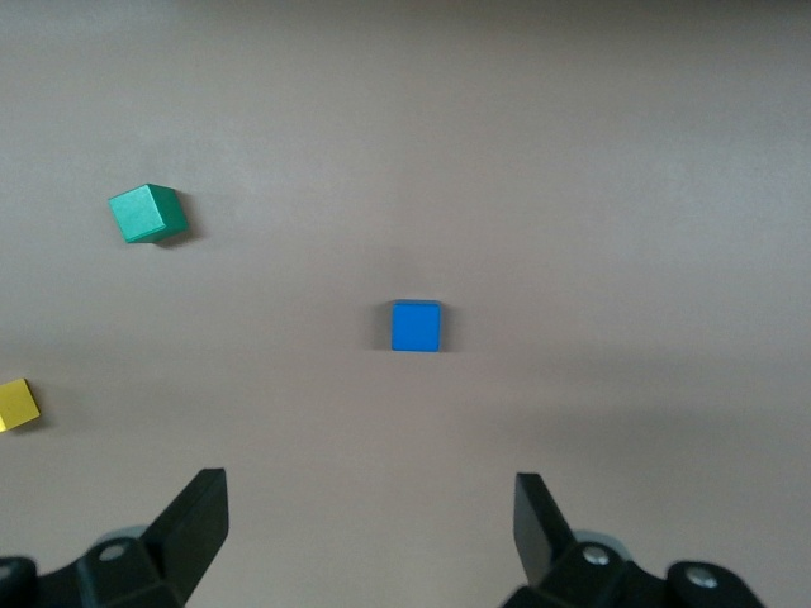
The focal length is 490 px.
Which way is the blue cube seen at [417, 324], left or right of the gripper jaws? right
With 180 mm more along my pointing direction, would I still be short of the blue cube seen at [417, 324]? Reply YES or NO. YES
